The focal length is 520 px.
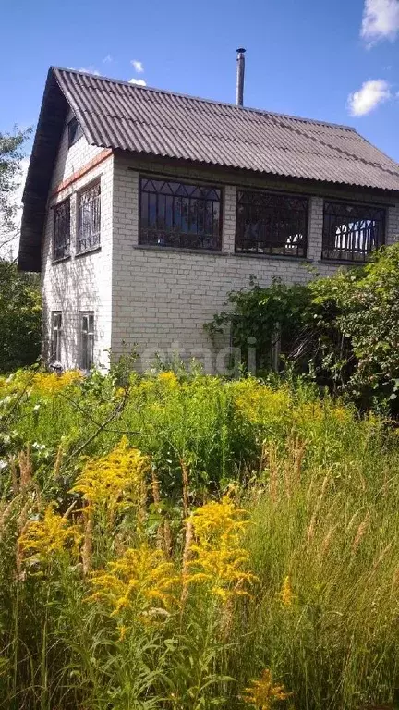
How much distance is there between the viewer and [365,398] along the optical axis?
22.1ft

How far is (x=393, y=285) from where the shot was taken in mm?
6184

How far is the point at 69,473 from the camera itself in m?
2.99

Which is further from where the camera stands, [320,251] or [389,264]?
[320,251]

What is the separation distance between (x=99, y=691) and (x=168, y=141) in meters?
9.25

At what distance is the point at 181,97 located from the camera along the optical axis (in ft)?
39.9

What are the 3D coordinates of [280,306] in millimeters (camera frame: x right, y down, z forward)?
(1382, -829, 8945)

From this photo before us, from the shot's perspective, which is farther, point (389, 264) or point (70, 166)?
point (70, 166)

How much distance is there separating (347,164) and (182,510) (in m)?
10.4

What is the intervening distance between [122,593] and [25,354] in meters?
14.0

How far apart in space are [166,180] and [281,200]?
8.40ft

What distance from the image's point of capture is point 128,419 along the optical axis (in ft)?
14.6

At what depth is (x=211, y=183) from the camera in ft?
32.6

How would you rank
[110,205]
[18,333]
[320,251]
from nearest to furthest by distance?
[110,205] < [320,251] < [18,333]

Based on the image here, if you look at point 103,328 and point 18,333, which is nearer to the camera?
point 103,328

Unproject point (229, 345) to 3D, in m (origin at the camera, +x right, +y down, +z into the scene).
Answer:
(0.57, -0.19, 10.01)

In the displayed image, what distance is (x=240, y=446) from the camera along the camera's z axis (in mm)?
4480

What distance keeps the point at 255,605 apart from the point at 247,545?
17.3 inches

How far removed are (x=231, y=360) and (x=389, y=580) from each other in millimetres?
7555

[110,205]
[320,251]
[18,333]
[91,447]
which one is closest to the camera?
[91,447]

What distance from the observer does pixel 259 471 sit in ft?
14.1

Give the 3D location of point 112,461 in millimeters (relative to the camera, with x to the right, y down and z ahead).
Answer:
(-360, 440, 2160)

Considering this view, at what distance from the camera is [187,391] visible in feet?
17.6
